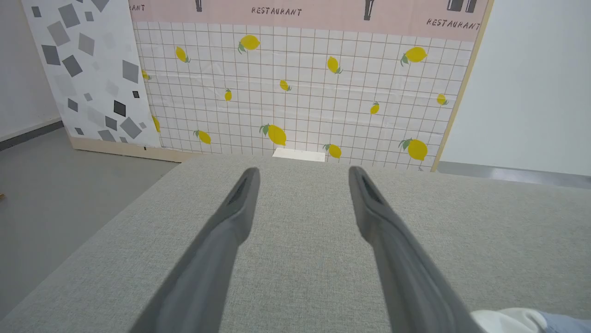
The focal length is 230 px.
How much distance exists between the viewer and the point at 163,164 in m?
1.153

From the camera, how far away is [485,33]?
2.687 feet

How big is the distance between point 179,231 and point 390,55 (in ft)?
2.756

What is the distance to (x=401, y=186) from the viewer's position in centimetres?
39.6

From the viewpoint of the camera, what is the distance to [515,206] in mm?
352

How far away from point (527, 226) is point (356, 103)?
667mm

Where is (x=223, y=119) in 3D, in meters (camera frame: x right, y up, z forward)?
(-0.308, 0.173, 1.001)

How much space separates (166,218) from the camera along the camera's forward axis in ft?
1.038

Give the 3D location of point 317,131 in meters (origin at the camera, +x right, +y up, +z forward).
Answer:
(0.101, 0.116, 0.964)

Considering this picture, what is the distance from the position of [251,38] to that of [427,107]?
0.713 meters

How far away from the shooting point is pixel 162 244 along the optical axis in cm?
27.5

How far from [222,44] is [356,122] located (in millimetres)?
602

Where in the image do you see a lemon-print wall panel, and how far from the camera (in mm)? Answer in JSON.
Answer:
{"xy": [296, 93], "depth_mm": 903}

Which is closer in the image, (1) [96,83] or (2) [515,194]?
(2) [515,194]

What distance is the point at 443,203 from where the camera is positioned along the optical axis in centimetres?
35.4

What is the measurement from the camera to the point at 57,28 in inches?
35.45

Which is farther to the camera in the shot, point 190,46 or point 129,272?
point 190,46

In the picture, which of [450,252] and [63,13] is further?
[63,13]
